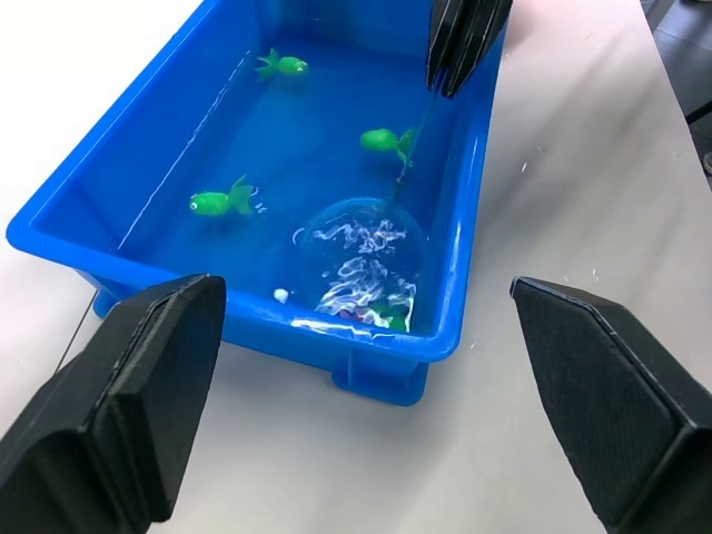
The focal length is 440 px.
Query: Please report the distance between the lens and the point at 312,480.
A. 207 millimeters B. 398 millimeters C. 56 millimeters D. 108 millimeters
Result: A
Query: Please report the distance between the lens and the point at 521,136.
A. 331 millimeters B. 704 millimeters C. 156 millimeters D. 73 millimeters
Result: A
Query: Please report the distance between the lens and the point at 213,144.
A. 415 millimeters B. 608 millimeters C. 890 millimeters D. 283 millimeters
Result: D
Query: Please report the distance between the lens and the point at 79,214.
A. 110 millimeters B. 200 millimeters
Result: B
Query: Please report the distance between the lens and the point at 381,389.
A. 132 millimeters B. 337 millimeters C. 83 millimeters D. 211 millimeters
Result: D
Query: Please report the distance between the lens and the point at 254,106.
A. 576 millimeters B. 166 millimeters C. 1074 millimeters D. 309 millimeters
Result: D
